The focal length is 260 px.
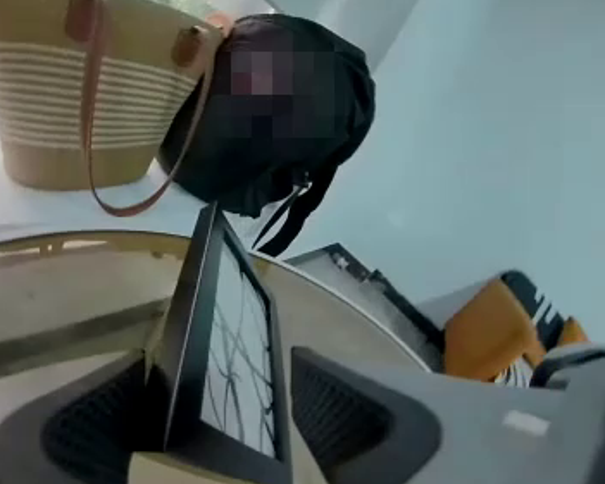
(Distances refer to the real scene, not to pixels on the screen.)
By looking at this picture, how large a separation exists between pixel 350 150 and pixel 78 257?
1.268 feet

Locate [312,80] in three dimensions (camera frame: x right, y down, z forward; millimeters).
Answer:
(22, -212, 314)

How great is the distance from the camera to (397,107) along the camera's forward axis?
0.803 m

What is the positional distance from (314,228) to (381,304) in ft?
2.505

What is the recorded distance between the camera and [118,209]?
11.04 inches

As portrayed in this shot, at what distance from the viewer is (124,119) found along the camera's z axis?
0.251 metres

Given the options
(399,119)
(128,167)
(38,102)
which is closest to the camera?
(38,102)

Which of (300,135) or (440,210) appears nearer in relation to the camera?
(300,135)

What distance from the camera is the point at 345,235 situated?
1.719m

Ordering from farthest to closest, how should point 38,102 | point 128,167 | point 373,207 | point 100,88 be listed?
point 373,207, point 128,167, point 100,88, point 38,102

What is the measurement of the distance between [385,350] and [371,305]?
1200 mm

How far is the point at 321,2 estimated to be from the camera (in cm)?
51.7

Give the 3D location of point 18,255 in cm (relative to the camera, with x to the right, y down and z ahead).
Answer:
(-19.7, 1.3, 11.5)

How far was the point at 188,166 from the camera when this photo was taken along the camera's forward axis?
0.384 m

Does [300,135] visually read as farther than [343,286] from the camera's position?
No

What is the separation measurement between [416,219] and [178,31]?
1.502 m

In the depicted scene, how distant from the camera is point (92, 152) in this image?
239 mm

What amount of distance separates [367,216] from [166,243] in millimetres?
1515

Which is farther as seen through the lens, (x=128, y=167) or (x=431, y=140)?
(x=431, y=140)

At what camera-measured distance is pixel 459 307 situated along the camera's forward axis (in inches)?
58.27

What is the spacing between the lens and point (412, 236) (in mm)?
1538

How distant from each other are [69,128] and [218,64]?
0.242m

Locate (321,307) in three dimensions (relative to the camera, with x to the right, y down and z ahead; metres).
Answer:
(0.025, 0.081, 0.326)
